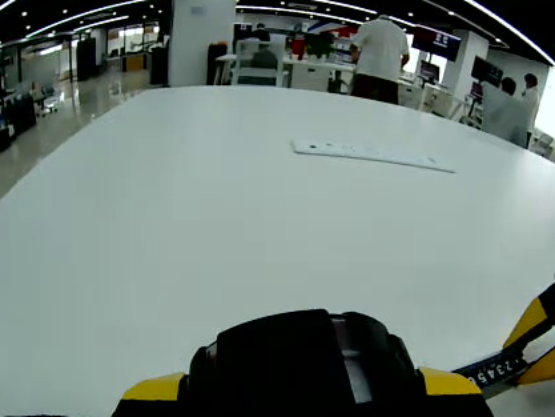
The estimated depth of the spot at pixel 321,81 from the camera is 295.8 centimetres.
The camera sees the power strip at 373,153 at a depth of 41.4 centimetres.
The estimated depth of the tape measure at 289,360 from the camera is 6.6 centimetres.
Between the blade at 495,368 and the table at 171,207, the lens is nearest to the blade.
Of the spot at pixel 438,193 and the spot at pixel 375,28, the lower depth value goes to the spot at pixel 438,193.
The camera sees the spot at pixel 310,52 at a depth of 309.5 centimetres.
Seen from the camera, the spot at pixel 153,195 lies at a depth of 27.6 centimetres.
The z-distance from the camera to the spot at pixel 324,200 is 28.8 centimetres.
